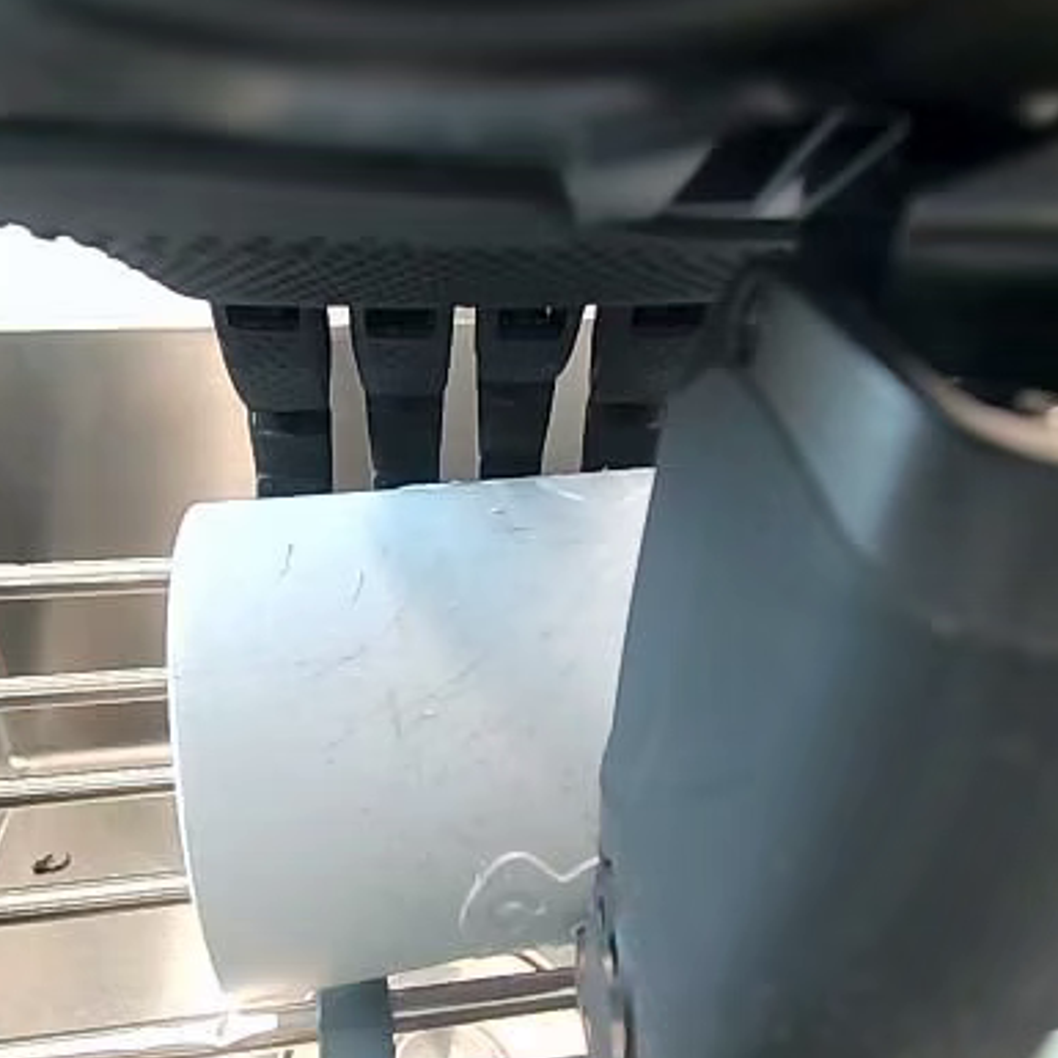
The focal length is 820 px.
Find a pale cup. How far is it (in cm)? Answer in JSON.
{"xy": [405, 718], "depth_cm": 8.7}
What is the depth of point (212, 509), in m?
0.104
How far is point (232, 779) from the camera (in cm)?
8.5
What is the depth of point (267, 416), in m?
0.123
